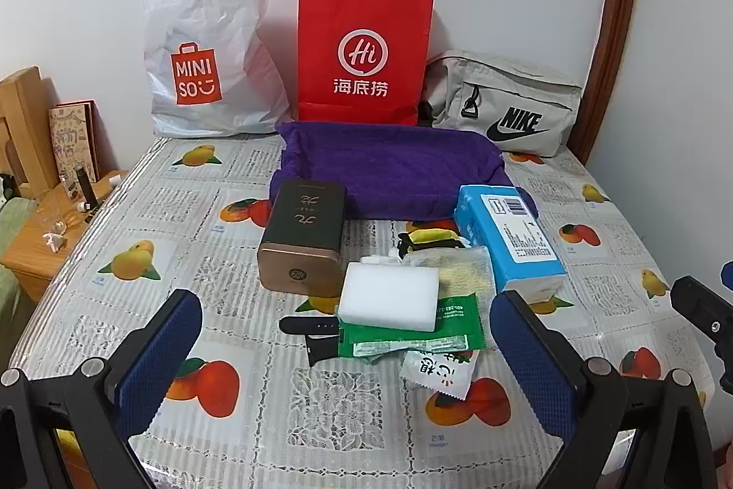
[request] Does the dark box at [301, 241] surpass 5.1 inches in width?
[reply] no
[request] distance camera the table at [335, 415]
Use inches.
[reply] approx. 9.6 inches
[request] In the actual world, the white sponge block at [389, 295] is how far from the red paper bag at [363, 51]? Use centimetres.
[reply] approx. 43.2 centimetres
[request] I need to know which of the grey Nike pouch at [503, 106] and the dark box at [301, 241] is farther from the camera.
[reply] the grey Nike pouch
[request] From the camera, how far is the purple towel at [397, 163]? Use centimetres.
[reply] approx. 56.1 centimetres
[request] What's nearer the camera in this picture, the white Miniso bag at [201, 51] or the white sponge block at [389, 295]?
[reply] the white sponge block
